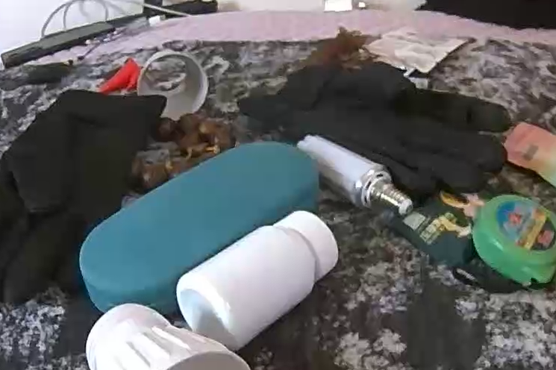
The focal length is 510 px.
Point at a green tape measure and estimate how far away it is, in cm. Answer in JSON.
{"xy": [520, 239], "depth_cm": 26.3}
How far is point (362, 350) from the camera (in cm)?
23.2
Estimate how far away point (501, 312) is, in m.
0.25
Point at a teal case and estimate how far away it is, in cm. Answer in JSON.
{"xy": [199, 221], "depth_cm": 25.0}
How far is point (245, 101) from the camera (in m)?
0.44
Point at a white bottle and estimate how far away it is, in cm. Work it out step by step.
Location: (255, 277)
Edges: (235, 241), (283, 315)
Size in pixels = √((283 − 235)² + (315 − 241)²) = 88 px
Actual size ≈ 4.0 cm
Depth = focal length × actual size ÷ size in pixels = 510 × 4.0 ÷ 88 = 23.2 cm
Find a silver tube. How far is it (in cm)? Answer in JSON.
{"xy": [356, 180], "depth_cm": 30.8}
